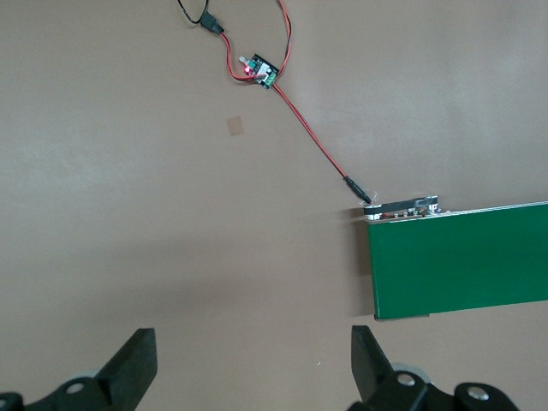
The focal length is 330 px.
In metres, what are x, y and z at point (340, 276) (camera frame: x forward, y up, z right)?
(0.571, -0.115, 0.109)

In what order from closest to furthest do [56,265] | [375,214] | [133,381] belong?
1. [133,381]
2. [375,214]
3. [56,265]

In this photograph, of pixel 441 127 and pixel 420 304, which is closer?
pixel 420 304

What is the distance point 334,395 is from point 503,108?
0.569 meters

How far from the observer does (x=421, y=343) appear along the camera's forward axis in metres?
0.583

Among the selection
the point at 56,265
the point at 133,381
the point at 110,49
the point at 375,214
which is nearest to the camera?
the point at 133,381

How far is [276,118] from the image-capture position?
54.5 centimetres

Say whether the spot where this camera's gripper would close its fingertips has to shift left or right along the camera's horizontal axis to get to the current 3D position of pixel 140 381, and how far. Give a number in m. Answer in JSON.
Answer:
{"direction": "left", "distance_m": 0.045}

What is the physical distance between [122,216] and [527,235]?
25.33 inches

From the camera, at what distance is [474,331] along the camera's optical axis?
22.84 inches

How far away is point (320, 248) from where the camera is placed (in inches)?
22.29

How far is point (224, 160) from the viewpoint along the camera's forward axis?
553 millimetres

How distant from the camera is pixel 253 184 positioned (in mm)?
556

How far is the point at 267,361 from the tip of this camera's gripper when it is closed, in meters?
0.472

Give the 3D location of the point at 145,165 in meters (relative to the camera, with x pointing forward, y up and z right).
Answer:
(0.556, 0.073, -0.221)

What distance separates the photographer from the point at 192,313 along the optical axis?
1.903 ft

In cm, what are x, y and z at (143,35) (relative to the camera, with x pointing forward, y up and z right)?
(53.3, 28.2, -21.6)

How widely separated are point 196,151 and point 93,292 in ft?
1.008

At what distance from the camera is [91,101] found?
21.46 inches

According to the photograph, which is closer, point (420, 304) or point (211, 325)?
point (420, 304)

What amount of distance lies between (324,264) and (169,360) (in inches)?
12.86

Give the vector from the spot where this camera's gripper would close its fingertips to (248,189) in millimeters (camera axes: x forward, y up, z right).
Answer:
(393, 95, -37)

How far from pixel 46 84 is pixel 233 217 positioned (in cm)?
37.8

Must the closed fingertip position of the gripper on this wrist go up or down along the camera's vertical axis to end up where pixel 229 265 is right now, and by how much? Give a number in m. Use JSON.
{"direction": "down", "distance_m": 0.034}

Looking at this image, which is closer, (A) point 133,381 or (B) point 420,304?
(A) point 133,381

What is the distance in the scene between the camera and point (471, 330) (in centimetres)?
58.0

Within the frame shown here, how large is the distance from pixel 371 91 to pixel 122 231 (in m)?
0.480
